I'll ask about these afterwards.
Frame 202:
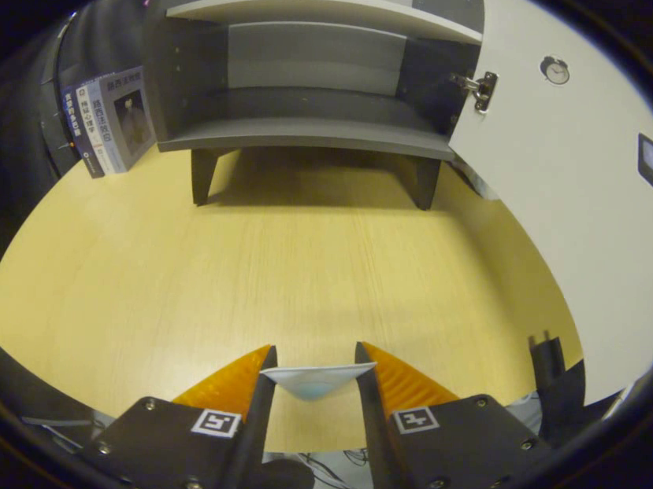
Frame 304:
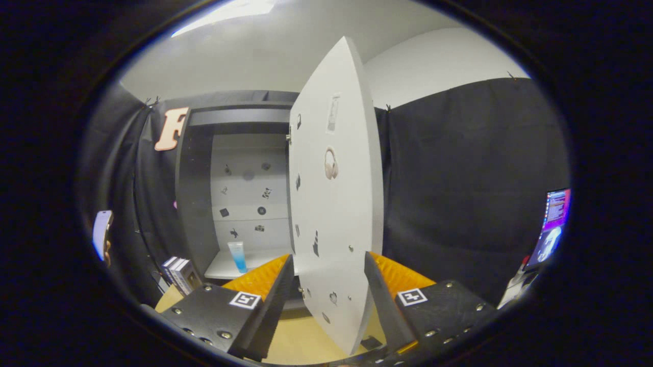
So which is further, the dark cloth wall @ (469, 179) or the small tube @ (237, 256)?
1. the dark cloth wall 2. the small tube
1
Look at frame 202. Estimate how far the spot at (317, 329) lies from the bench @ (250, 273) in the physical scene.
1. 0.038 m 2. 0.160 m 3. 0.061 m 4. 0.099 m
4
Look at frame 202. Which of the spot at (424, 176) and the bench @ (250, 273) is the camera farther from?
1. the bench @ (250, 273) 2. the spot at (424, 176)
2
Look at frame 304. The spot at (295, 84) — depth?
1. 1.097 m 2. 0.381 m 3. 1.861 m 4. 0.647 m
1
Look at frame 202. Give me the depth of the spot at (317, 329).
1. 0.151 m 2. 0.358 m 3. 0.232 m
3
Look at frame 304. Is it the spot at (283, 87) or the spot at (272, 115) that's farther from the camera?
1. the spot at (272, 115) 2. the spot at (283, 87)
2
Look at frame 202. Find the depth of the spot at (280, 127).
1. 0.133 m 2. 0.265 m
2
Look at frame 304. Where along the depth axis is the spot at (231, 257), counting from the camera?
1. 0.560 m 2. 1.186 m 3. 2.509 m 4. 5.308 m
1
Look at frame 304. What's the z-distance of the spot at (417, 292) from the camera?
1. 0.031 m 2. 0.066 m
2
